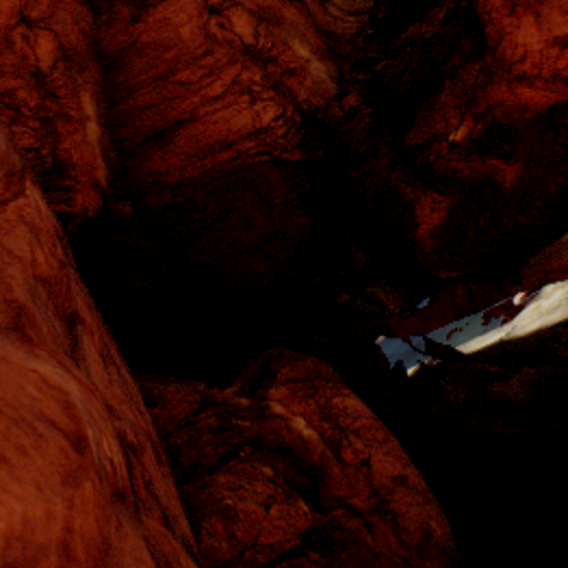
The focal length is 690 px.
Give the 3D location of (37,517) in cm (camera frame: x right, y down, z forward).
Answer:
(-255, 232, 758)

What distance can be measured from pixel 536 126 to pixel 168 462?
9.22 meters

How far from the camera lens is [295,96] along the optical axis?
57.7 ft

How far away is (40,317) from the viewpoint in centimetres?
1006

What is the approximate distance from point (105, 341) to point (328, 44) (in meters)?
10.6

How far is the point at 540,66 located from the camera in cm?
1138

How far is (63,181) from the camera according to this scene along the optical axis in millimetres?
16069

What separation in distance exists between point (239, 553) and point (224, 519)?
0.67 meters

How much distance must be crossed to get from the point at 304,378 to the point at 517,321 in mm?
36196

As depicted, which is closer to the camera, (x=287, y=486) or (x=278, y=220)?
(x=287, y=486)

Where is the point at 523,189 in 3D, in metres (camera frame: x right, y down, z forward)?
(4.79, -1.98, 13.94)

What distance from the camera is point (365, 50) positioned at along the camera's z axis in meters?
19.4

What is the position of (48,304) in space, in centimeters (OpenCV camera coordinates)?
(-352, 23, 1042)

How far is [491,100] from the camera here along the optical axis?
40.0ft

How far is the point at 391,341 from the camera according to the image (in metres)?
57.7

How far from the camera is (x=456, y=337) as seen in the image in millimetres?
52619

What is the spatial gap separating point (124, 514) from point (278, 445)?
6142mm

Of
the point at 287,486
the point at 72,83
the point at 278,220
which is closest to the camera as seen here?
the point at 287,486

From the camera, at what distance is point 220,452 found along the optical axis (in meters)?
14.6

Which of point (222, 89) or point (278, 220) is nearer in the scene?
point (222, 89)

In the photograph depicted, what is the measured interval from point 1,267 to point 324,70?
37.1 ft

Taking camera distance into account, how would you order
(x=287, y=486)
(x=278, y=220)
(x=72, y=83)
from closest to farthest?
(x=287, y=486), (x=72, y=83), (x=278, y=220)

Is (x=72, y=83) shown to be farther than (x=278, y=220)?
No
